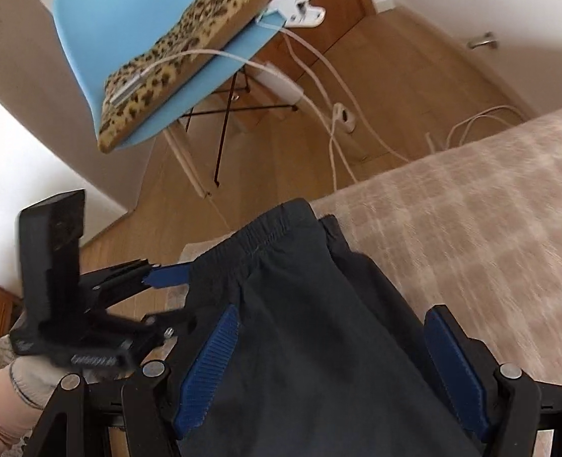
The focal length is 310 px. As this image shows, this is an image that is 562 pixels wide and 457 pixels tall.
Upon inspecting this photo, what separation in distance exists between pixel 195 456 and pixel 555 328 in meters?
0.23

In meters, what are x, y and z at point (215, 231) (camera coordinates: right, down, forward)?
(-0.182, 0.007, 0.854)

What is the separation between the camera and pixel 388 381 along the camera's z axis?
13.7 centimetres

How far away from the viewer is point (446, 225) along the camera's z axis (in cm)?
16.5

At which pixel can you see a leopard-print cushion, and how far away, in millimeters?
(186, 45), 368 millimeters

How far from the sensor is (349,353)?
0.16 m

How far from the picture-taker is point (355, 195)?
211 millimetres

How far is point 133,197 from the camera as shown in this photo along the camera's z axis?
3.979 ft

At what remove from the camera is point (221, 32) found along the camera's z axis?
360 millimetres

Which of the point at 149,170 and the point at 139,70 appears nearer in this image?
the point at 139,70

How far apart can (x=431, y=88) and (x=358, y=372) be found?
30.30 inches

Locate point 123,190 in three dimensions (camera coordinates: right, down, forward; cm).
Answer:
(-65.6, -15.4, 117.4)

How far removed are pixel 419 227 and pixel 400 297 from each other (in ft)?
0.15

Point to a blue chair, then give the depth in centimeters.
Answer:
(126, 45), 56.5 centimeters

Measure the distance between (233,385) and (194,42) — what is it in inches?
15.81

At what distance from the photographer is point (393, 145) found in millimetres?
666

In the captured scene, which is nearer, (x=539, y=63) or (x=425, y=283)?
(x=425, y=283)

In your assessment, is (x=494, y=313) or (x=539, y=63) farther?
(x=539, y=63)

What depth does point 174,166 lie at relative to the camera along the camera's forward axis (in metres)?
1.19
